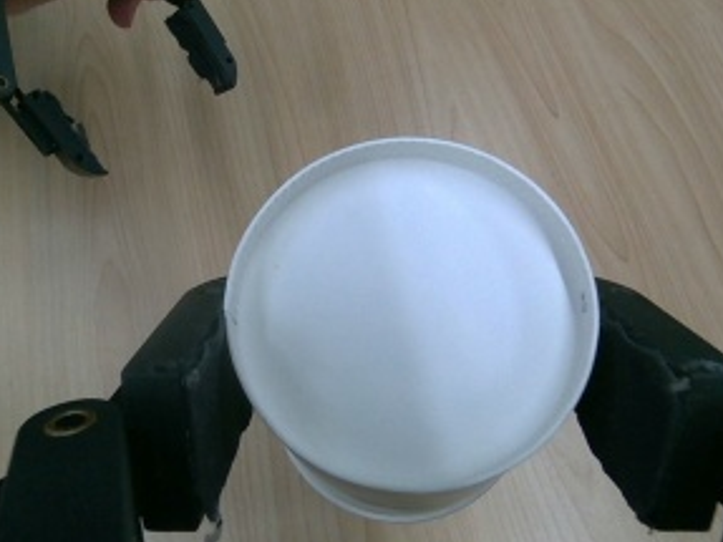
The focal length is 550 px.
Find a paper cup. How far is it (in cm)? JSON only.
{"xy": [411, 316], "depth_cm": 8.3}
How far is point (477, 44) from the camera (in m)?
0.355
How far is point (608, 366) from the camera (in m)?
0.083
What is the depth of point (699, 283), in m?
0.295
